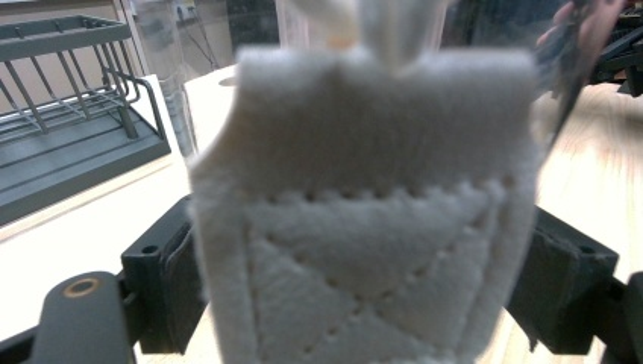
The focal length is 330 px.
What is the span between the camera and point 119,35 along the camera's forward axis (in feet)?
0.77

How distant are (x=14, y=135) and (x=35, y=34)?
0.09 m

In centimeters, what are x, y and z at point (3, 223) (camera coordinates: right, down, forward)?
(-20.8, 2.7, 21.4)

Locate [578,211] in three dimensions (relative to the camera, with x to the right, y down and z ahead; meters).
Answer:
(0.169, 0.019, 0.215)

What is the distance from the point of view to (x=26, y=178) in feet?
0.75

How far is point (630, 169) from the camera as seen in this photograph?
0.26 m

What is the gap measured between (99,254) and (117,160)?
0.09 m

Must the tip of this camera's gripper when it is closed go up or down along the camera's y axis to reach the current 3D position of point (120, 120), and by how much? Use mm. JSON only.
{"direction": "up", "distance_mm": 61}

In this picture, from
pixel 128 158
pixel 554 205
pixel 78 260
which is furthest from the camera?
pixel 128 158

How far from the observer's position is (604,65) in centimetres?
25.7

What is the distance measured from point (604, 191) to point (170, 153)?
340 mm

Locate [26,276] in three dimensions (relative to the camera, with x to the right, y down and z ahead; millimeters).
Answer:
(-161, 52, 179)

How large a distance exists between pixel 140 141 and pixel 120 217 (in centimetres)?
8.3

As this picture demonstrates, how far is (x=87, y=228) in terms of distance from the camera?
0.689 feet

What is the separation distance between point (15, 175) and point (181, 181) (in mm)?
109

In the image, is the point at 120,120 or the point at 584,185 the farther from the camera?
the point at 120,120

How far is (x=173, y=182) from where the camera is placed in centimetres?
25.1

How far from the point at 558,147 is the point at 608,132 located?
0.07 metres

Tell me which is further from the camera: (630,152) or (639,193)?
(630,152)

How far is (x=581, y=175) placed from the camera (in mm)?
250

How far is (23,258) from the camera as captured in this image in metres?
0.19

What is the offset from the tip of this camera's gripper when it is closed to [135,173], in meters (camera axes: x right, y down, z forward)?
(-0.159, -0.014, 0.150)

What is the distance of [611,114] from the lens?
1.122ft

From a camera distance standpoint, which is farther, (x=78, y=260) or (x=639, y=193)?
(x=639, y=193)

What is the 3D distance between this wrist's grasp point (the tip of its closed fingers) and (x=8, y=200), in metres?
0.24

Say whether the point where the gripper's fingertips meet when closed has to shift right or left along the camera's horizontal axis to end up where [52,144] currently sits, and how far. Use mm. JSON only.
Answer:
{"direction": "left", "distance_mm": 219}

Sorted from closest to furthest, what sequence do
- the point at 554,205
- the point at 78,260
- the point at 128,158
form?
the point at 78,260 < the point at 554,205 < the point at 128,158
